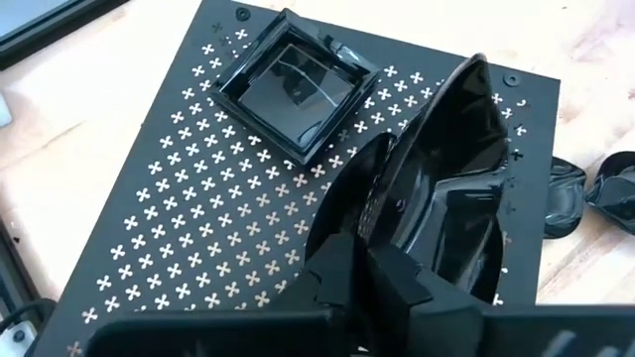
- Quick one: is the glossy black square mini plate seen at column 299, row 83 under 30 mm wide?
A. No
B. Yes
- A
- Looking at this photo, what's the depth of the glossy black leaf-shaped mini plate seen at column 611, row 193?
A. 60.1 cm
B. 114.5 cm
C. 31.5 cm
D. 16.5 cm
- C
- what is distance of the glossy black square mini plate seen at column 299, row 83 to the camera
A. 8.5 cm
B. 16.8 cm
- B
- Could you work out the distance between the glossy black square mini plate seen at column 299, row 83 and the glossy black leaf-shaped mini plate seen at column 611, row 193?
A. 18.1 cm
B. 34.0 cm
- B
